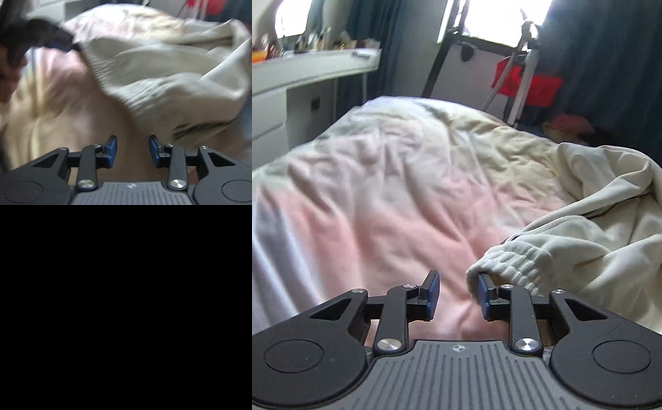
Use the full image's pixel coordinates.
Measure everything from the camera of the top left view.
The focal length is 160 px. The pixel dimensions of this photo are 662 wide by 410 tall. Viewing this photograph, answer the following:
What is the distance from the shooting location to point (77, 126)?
0.794ft

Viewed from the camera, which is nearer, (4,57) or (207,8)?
(4,57)

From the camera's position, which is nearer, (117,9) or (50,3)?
(117,9)

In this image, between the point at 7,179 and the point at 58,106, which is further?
the point at 58,106

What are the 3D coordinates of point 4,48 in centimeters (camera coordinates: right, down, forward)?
(-17.1, -7.6, 16.0)

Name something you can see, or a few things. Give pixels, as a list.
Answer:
- garment (172, 72)

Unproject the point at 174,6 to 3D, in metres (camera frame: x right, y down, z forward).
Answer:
(0.514, -1.046, 1.396)

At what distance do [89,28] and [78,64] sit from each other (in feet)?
0.730

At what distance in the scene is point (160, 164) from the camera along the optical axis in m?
0.091

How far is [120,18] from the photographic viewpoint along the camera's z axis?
0.574 metres

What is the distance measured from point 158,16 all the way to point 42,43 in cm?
57.6

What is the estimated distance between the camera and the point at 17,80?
0.193m

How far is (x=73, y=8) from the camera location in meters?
1.499

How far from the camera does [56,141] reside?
229 millimetres

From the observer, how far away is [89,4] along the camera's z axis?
1.639m

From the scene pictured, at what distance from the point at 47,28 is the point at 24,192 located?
21.5cm

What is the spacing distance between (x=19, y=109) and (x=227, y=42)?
1.624ft

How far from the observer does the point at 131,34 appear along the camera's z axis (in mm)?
490
